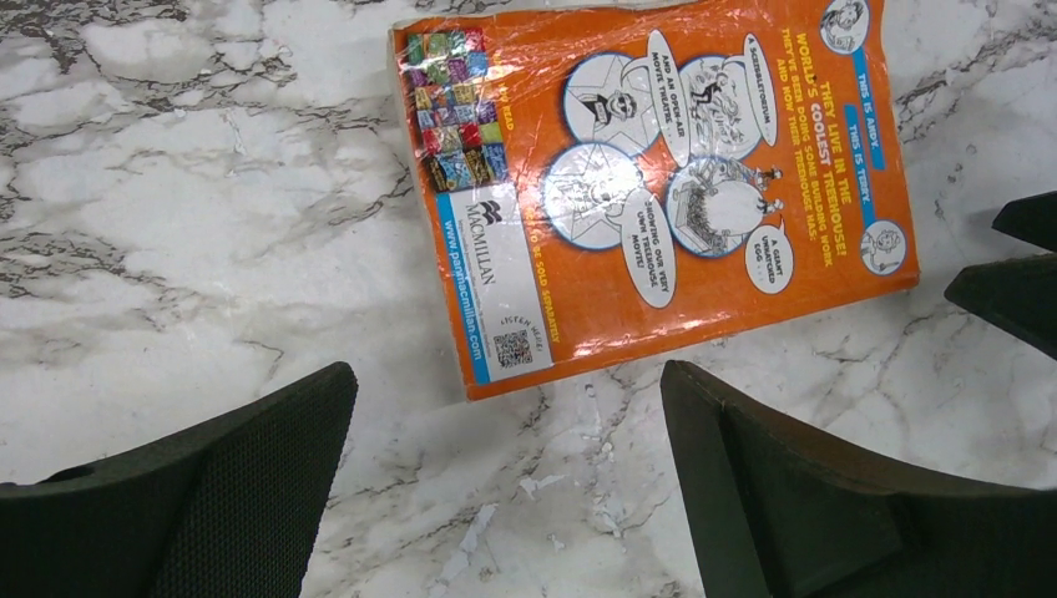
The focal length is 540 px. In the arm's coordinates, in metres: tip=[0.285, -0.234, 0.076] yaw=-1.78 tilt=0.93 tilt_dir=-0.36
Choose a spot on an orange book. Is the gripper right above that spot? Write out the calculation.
Orange book: at (658, 162)
Going straight down, the gripper lands at: (488, 363)
Error right in the image ≈ 0.063 m
Error up in the image ≈ 0.074 m
Image right, in the arm's axes = (cos(yaw), sin(yaw)) = (cos(-1.78), sin(-1.78)) = (-0.208, -0.978)
Image up, in the arm's axes = (-sin(yaw), cos(yaw)) = (0.978, -0.208)
Move = error right * image right + error up * image up = 0.063 * (-0.208, -0.978) + 0.074 * (0.978, -0.208) = (0.059, -0.077) m
New position = tip + move = (0.285, -0.234) + (0.059, -0.077) = (0.344, -0.311) m
Length of the move = sqrt(0.059^2 + (-0.077)^2) = 0.097 m
Lined up (within 0.02 m)? 0.097 >= 0.02, so no
